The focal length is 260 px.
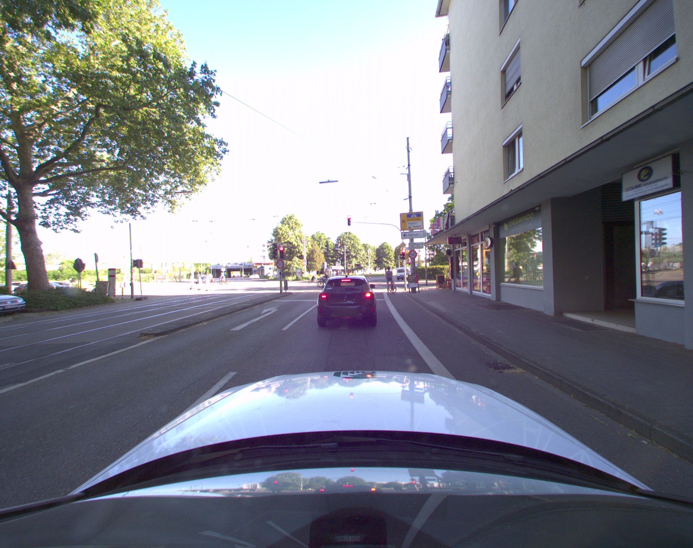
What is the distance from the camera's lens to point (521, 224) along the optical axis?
343 inches

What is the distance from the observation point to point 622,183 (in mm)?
4940

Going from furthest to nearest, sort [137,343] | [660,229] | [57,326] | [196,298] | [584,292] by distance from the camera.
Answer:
[196,298]
[57,326]
[584,292]
[137,343]
[660,229]

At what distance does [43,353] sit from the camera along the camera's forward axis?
5188 millimetres

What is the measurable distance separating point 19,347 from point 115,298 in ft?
48.2

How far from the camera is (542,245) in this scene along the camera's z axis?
7.37m

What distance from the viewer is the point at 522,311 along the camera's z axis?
7.79 meters

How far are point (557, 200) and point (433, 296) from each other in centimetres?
742

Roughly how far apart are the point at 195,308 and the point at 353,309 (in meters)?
8.77

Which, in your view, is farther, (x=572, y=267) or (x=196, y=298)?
(x=196, y=298)

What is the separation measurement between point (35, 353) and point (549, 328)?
10624mm

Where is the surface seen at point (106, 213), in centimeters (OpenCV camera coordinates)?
(-1894, -450, 2004)

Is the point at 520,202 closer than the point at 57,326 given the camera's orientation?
Yes

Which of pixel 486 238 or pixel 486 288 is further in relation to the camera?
pixel 486 288

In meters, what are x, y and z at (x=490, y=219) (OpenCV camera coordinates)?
(5.32, -2.00, 9.93)

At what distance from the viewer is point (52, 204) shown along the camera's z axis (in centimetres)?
1745

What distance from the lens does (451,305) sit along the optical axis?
997cm

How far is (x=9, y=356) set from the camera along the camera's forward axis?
4.93 m

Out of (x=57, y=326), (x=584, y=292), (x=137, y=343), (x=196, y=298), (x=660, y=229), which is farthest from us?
(x=196, y=298)

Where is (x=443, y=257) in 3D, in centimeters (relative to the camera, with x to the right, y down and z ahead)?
(1379, -217, 3886)

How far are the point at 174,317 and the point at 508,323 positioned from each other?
35.6 ft

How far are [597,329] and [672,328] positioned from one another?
114 centimetres

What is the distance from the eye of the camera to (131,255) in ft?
63.7
